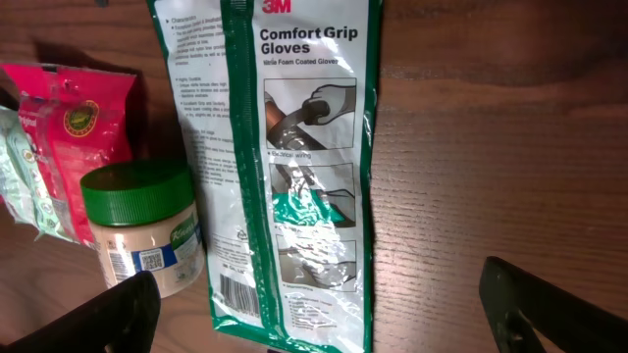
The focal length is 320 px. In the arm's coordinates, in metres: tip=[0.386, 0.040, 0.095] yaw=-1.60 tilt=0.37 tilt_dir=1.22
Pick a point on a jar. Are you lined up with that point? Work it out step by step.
Jar: pixel (138, 192)
Spot straight below the gripper: (373, 182)
Offset right in the picture ≈ -0.127 m
Offset up in the picture ≈ -0.006 m
Picture right, in the arm's axes = (cos(yaw), sin(yaw)) = (cos(-1.60), sin(-1.60)) = (-0.029, -1.000)
Picture up, in the arm's axes = (-sin(yaw), cos(yaw)) = (1.000, -0.029)
Move = offset right × picture right + offset up × picture up = -0.127 × (-0.029, -1.000) + (-0.006) × (1.000, -0.029) = (-0.002, 0.127) m
Target = tip + move = (0.386, 0.040) + (-0.002, 0.127) = (0.384, 0.167) m
Distance to move = √((-0.002)² + 0.127²) = 0.127 m
Lined up (within 0.02 m)? 0.127 ≥ 0.02, so no
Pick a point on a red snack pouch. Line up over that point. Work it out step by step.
Red snack pouch: pixel (73, 101)
Spot straight below the gripper: (373, 182)
Offset right in the picture ≈ -0.215 m
Offset up in the picture ≈ 0.042 m
Picture right, in the arm's axes = (cos(yaw), sin(yaw)) = (cos(-1.60), sin(-1.60)) = (-0.029, -1.000)
Picture up, in the arm's axes = (-sin(yaw), cos(yaw)) = (1.000, -0.029)
Move = offset right × picture right + offset up × picture up = -0.215 × (-0.029, -1.000) + 0.042 × (1.000, -0.029) = (0.048, 0.214) m
Target = tip + move = (0.386, 0.040) + (0.048, 0.214) = (0.434, 0.254) m
Distance to move = √(0.048² + 0.214²) = 0.219 m
Lined up already (within 0.02 m)? 0.219 ≥ 0.02, so no
